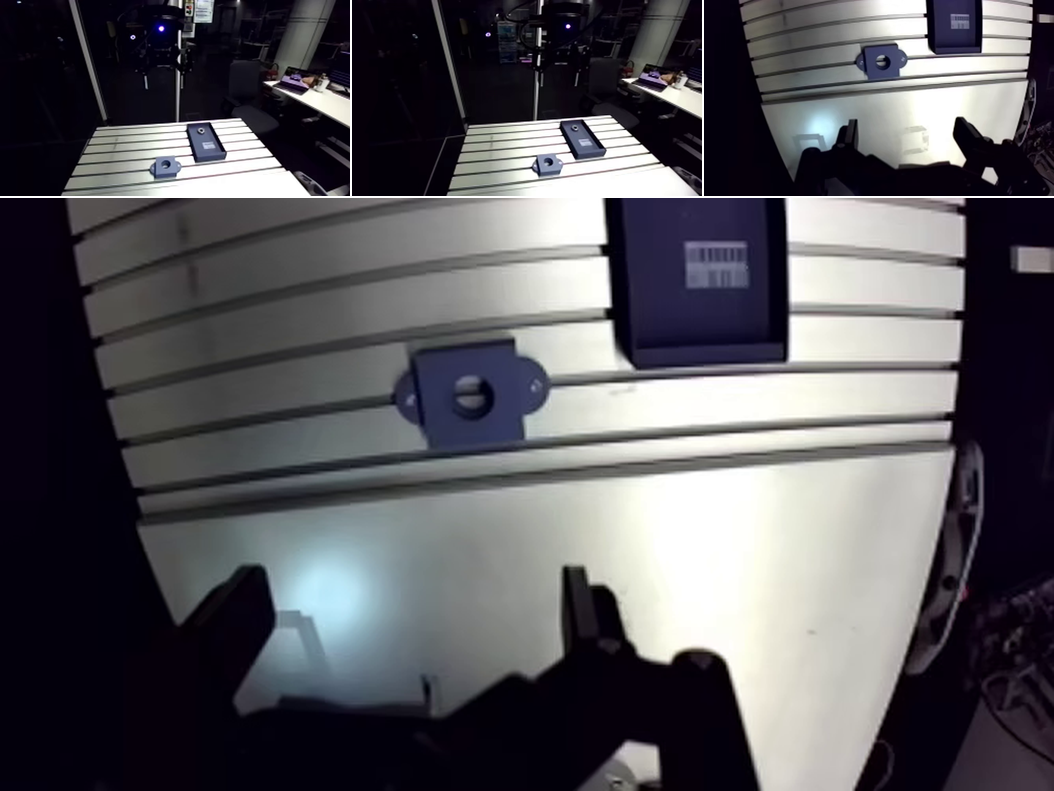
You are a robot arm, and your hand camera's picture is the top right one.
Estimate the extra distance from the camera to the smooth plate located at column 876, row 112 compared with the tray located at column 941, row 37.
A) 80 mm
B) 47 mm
A) 80 mm
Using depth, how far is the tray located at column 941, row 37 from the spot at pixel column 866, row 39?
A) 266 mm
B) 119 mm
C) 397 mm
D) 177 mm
D) 177 mm
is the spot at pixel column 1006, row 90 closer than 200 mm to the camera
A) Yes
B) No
B) No
